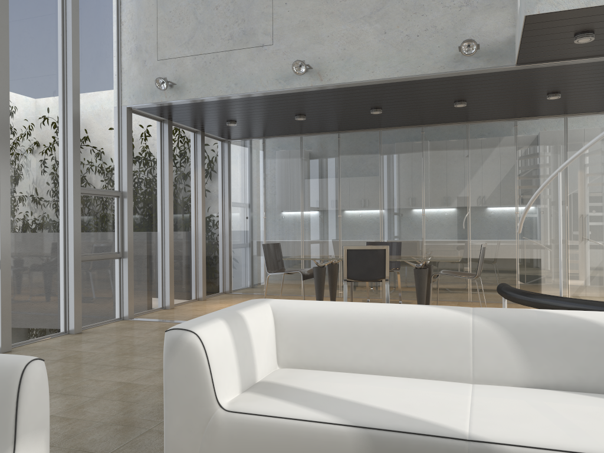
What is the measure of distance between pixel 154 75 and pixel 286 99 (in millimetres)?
1664

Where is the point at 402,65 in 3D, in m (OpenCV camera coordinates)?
(1.05, -1.67, 5.44)

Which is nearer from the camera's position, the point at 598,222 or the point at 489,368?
the point at 489,368

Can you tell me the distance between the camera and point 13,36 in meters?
5.15

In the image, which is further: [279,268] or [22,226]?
[279,268]

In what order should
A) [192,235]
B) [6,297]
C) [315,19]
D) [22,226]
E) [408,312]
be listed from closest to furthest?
[408,312] < [6,297] < [22,226] < [315,19] < [192,235]

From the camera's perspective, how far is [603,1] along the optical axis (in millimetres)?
3727

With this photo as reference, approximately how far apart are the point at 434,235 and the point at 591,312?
555 cm

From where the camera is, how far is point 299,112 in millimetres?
7041

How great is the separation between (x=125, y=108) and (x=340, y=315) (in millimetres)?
4907

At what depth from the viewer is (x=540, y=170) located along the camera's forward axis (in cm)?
752

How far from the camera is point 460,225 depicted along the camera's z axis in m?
7.90

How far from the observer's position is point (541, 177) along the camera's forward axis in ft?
24.7

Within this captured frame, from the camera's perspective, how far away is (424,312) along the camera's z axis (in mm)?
2686

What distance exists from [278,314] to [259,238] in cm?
608

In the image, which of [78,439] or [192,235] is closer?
[78,439]

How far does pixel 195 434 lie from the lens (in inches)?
88.4

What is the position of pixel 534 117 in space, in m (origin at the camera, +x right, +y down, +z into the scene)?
(3.35, -1.58, 7.53)

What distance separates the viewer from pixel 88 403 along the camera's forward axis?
342 cm

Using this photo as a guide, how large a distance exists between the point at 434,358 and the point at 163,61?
5.22m

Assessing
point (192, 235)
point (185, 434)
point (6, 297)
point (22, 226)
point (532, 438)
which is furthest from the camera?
point (192, 235)

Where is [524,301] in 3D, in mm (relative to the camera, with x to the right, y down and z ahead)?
(1453, 491, 3413)

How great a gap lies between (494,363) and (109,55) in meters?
5.86
